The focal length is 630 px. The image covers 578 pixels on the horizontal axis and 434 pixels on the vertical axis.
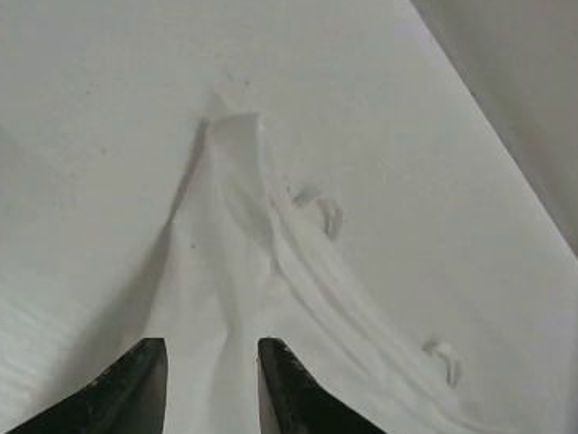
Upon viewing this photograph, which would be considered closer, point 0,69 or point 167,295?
point 0,69

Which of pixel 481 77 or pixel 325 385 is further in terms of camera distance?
pixel 481 77

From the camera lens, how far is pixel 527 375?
0.55m

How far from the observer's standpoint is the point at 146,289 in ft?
0.84

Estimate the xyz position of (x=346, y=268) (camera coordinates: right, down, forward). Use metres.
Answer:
(0.033, 0.030, 0.368)

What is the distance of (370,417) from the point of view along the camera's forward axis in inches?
14.39

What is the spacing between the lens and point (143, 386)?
0.12m

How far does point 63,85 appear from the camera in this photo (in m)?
0.24

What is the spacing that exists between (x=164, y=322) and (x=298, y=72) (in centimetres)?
17.0

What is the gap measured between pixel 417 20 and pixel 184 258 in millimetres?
294

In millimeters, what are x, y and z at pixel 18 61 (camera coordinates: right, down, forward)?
(-101, -58, 230)

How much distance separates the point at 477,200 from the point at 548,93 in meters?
0.12

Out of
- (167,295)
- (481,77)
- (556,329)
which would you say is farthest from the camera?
(556,329)

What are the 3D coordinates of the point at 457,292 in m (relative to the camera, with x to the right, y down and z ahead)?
(0.123, 0.056, 0.471)

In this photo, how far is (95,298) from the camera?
9.35 inches

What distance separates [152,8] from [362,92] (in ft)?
0.54

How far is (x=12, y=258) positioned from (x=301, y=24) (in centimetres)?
22.3

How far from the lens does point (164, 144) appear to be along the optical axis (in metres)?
0.28

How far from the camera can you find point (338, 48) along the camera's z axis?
39.5 centimetres

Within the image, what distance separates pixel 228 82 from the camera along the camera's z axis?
1.034 ft

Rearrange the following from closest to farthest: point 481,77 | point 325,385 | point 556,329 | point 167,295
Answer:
point 167,295
point 325,385
point 481,77
point 556,329

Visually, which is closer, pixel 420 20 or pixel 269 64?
pixel 269 64

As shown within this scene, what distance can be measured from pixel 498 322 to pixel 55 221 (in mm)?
396
